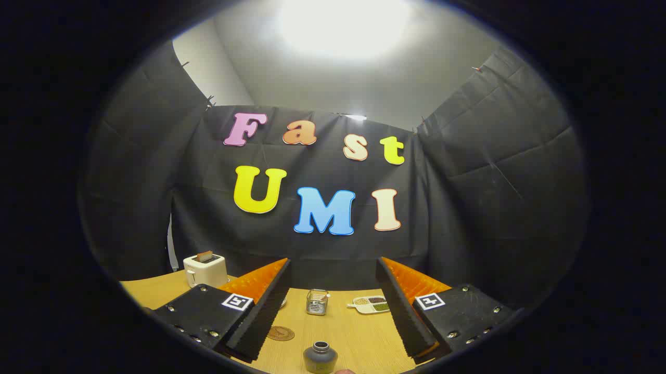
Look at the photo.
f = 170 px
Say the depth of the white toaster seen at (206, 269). 449 mm
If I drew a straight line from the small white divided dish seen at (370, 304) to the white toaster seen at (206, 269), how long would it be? 671 mm
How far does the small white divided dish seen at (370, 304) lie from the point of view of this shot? 538 mm
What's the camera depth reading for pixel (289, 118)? 1126 mm
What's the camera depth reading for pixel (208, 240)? 775 mm
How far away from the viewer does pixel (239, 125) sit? 1055 mm
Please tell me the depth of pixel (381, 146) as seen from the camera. 1096 mm
